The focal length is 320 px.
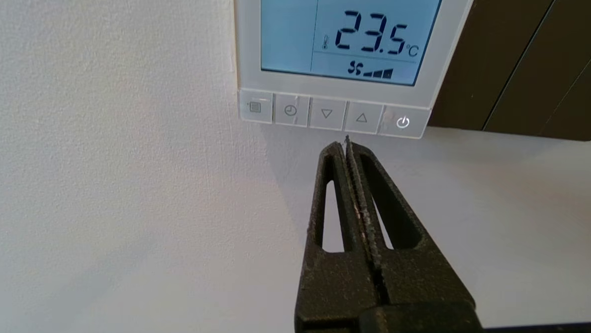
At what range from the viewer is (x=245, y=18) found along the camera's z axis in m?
0.121

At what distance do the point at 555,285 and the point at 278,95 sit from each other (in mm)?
292

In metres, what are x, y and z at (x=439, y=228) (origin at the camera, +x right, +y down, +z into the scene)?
(0.103, 0.044, 0.226)

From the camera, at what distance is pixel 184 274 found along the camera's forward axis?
0.272 meters

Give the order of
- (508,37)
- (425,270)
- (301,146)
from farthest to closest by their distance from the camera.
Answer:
1. (301,146)
2. (508,37)
3. (425,270)

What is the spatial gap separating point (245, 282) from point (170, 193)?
10.9 cm

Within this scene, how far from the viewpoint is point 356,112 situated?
0.461ft

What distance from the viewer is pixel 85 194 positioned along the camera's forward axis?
0.222 metres

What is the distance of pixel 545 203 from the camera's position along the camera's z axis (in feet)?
0.685

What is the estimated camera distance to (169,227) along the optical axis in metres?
0.238

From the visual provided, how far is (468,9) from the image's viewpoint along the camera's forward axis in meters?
0.113

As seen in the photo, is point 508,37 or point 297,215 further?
point 297,215

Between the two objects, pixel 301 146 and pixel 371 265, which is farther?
pixel 301 146

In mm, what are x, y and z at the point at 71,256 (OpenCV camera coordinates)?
(-183, 74, 263)

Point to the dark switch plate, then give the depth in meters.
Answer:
(527, 63), 0.133 meters

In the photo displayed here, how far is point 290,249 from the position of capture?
0.248 meters

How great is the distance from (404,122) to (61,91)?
181 millimetres

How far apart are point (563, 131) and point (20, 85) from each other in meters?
0.284
